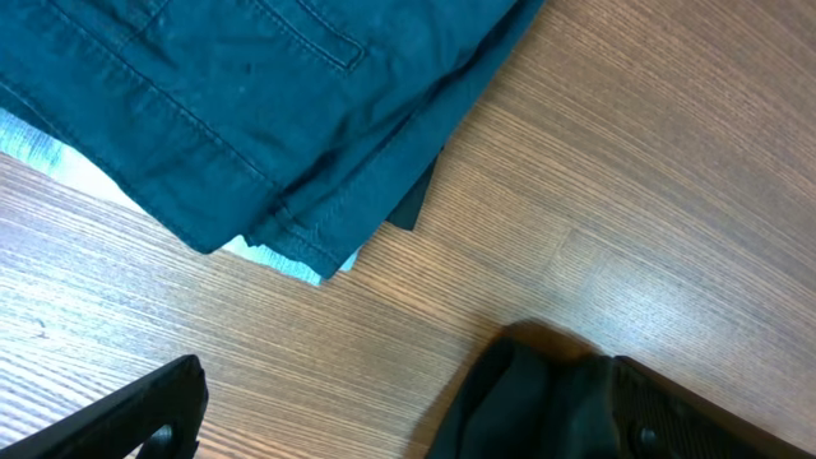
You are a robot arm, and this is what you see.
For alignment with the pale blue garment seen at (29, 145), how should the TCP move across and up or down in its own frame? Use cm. Left by 18.4 cm, up by 2.2 cm.
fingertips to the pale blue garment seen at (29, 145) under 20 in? Yes.
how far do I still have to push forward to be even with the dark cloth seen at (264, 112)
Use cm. 9.4 cm.
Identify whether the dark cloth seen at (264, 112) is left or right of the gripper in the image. Left.
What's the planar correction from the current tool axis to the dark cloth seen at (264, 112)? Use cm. Left by 5.6 cm, up by 4.3 cm.
